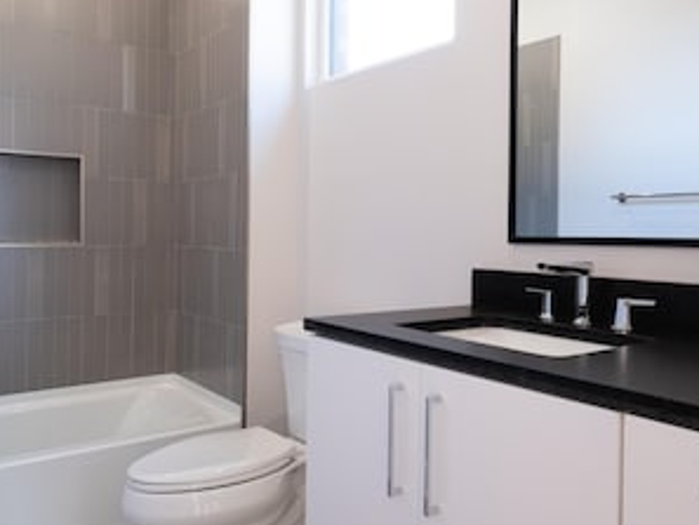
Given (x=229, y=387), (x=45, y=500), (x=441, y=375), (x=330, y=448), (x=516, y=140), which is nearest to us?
(x=441, y=375)

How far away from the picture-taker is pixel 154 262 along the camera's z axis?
10.3 ft

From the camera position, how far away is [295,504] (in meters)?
2.21

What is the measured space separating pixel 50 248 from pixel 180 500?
1.54 metres

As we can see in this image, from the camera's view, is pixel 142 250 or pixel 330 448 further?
pixel 142 250

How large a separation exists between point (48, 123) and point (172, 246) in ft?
2.49

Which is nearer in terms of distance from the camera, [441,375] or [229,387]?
[441,375]

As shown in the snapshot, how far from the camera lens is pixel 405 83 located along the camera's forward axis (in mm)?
2024

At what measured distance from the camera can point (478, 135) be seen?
5.77 ft

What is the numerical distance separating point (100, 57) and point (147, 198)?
2.21 ft

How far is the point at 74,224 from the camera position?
2981 mm

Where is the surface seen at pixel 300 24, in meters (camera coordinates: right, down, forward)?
(-0.19, -0.99, 2.59)

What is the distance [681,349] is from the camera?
1.10 metres

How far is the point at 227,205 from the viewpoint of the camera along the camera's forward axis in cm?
271

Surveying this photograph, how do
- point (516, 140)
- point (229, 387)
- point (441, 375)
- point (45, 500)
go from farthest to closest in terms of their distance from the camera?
point (229, 387) > point (45, 500) > point (516, 140) > point (441, 375)

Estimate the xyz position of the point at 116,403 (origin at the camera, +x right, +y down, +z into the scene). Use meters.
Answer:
(-1.04, 0.63, 3.00)

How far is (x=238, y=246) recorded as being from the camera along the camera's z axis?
261 centimetres

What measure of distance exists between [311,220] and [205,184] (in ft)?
1.97

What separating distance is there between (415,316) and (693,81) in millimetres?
816

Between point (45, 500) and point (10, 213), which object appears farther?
point (10, 213)

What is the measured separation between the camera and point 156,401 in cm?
304

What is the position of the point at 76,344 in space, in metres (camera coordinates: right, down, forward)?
(-1.20, 0.36, 2.97)

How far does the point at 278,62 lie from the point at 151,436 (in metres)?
1.54
